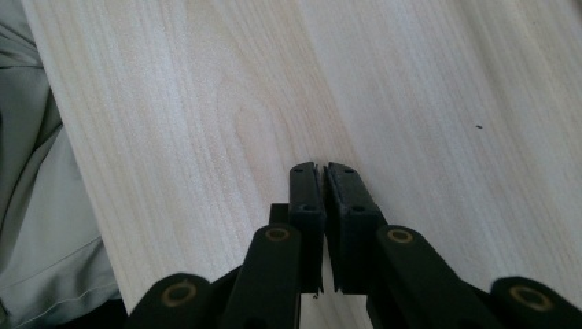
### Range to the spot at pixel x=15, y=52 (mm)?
228 millimeters

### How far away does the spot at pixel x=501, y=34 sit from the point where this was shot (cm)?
10.9 centimeters

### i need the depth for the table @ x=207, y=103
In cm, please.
11.6 centimeters

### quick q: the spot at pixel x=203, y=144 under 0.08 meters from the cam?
nope

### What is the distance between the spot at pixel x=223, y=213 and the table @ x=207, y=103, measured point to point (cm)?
4.3 centimeters

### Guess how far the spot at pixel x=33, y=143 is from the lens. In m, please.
0.212 meters

